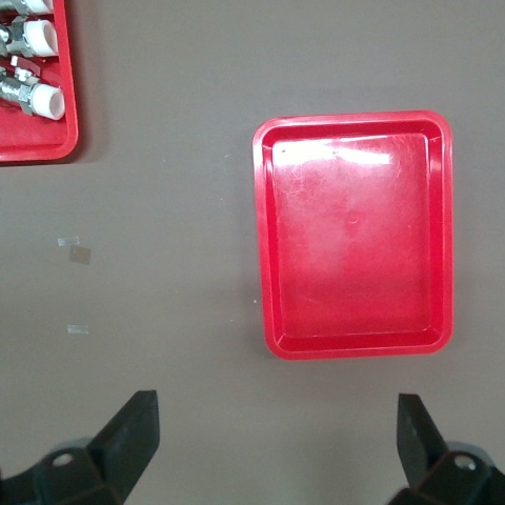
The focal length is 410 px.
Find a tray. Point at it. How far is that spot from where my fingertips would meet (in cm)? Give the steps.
Where the fingertips would meet: at (281, 402), depth ≈ 16.4 cm
Tray: at (354, 186), depth ≈ 57.2 cm
Ahead = object depth - fingertip depth = 57.2 - 16.4 = 40.8 cm
Right of the fingertips ≈ 7.4 cm
Down from the fingertips ≈ -15.4 cm
Total distance = √(ahead² + right² + down²) = √(40.8² + 7.4² + (-15.4)²) = 44.2 cm
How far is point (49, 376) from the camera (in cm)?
60.9
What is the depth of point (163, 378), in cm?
60.9
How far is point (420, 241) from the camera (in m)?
0.582
